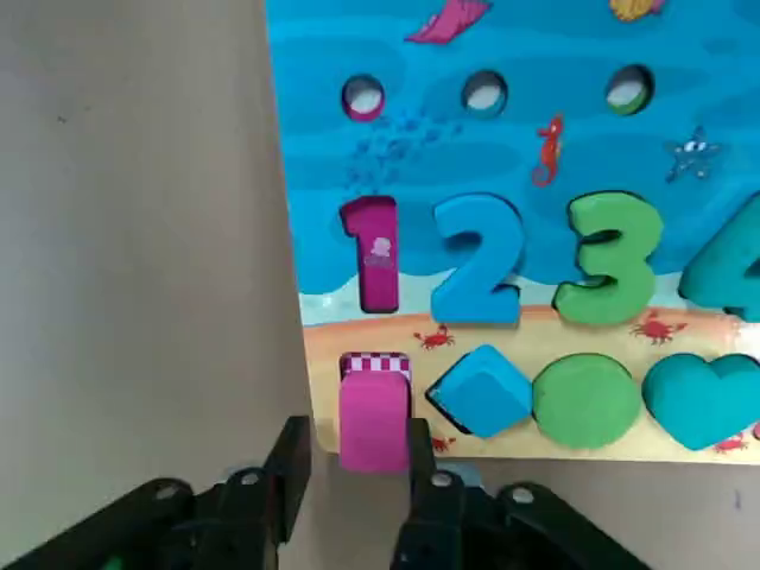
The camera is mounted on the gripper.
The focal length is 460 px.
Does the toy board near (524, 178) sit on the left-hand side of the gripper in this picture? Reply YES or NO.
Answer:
NO.
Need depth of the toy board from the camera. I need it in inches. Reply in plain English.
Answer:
The toy board sits 5.1 inches from the camera.
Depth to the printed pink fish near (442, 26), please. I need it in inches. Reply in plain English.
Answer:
The printed pink fish near (442, 26) has a depth from the camera of 4.6 inches.
